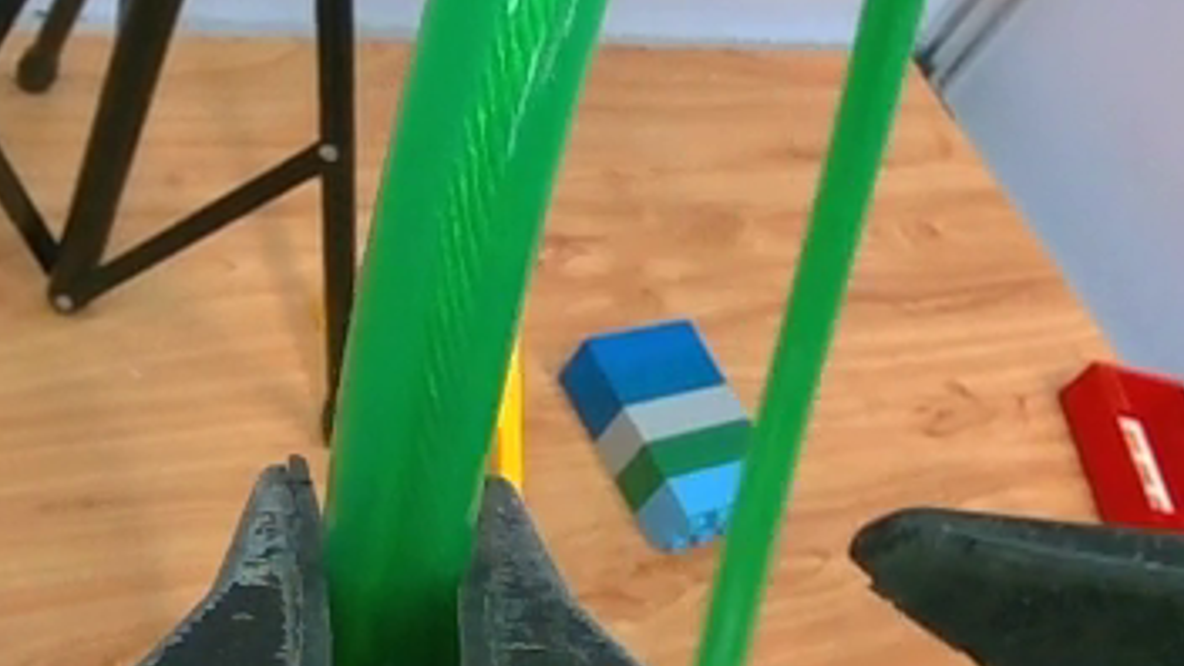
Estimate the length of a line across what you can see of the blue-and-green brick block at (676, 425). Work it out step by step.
Physical span ≈ 7.0 cm
Edge pixels: (603, 465), (734, 395)
Span in pixels = √((734 − 603)² + (465 − 395)²) = 149 px
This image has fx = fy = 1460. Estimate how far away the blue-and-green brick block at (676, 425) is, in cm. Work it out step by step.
Distance = focal length × physical span ÷ span in pixels = 1460 × 7.0 ÷ 149 = 68.6 cm
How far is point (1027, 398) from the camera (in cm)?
80.4
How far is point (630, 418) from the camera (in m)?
0.65
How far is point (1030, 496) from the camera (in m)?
0.76
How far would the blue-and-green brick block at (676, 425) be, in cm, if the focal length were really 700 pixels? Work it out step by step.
Distance = focal length × physical span ÷ span in pixels = 700 × 7.0 ÷ 149 = 32.9 cm
